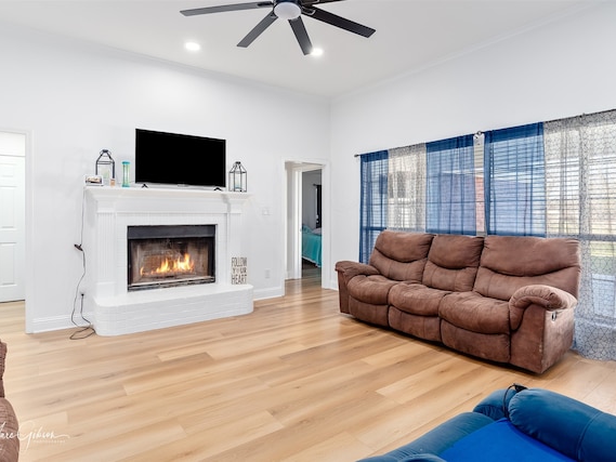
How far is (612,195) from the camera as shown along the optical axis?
322cm

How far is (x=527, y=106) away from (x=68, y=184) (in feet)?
15.9

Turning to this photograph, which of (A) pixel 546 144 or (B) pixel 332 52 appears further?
(B) pixel 332 52

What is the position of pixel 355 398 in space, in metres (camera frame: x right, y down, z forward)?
(0.32, 1.12, 2.51)

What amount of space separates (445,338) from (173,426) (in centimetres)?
236

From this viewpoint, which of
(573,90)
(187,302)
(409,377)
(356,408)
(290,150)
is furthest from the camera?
(290,150)

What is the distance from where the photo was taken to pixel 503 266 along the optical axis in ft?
11.7

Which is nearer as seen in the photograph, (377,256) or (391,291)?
(391,291)

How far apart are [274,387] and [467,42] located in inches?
157

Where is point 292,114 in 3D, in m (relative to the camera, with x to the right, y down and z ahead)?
(-0.23, -1.77, 5.70)

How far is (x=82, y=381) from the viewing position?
275 cm

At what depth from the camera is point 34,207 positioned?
3859 millimetres

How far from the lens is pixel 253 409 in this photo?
237cm

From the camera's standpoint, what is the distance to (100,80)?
420 centimetres

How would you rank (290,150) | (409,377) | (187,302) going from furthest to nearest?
(290,150) > (187,302) > (409,377)

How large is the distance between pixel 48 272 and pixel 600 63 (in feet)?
18.6

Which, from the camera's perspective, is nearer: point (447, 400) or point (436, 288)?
point (447, 400)

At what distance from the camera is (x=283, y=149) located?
5.61 metres

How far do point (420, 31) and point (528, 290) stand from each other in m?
2.71

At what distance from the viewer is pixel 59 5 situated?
3366 millimetres

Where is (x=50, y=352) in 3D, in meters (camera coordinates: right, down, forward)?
(-2.29, 1.08, 3.34)

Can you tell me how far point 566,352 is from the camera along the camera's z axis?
329 centimetres

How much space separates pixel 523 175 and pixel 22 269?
21.5 ft
